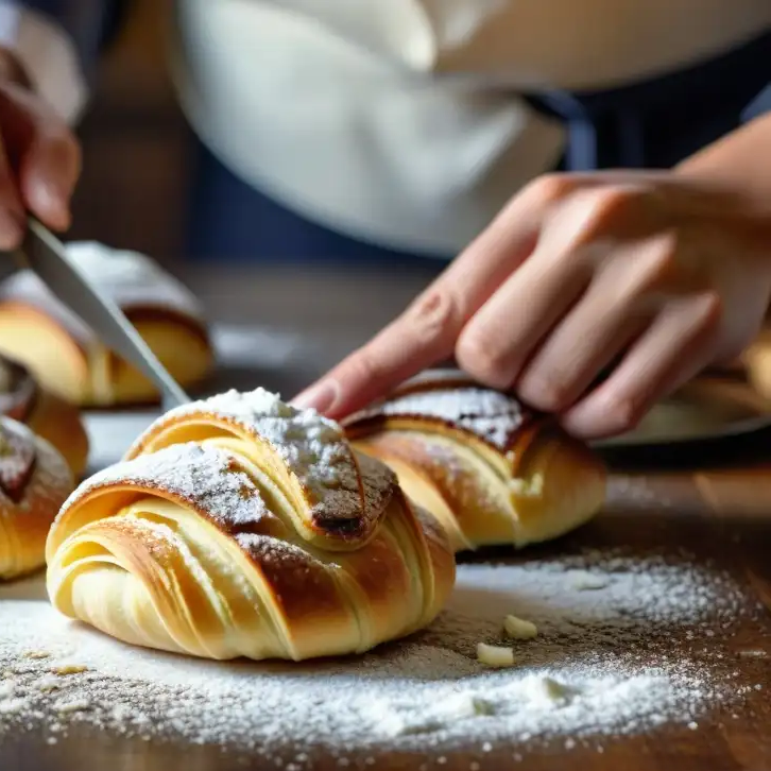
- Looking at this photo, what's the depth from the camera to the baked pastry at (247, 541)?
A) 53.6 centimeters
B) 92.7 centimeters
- A
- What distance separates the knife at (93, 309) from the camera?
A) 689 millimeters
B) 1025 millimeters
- A
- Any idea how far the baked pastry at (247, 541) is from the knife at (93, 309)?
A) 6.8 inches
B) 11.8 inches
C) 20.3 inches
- A
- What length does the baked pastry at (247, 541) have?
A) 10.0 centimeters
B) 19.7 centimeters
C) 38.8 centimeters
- A
